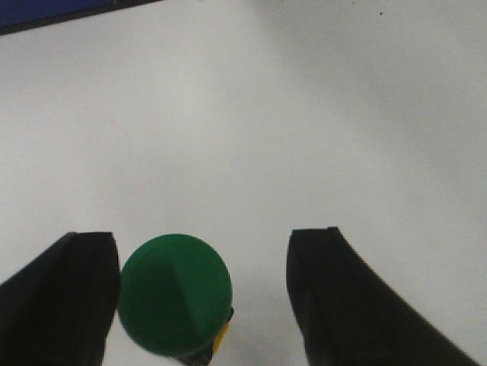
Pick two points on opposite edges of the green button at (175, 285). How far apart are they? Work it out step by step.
Actual size ≈ 3.7 cm
Edge pixels: (175, 235), (175, 356)
Size in the image = 356 - 235 = 121 px
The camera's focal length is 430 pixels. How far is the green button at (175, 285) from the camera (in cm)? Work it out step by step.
Depth = focal length * actual size / size in the image = 430 * 3.7 / 121 = 13.1 cm
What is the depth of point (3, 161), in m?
0.298
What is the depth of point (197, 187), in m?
0.278
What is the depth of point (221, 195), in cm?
27.4
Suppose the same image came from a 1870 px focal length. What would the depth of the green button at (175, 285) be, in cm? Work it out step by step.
Depth = focal length * actual size / size in the image = 1870 * 3.7 / 121 = 57.2 cm
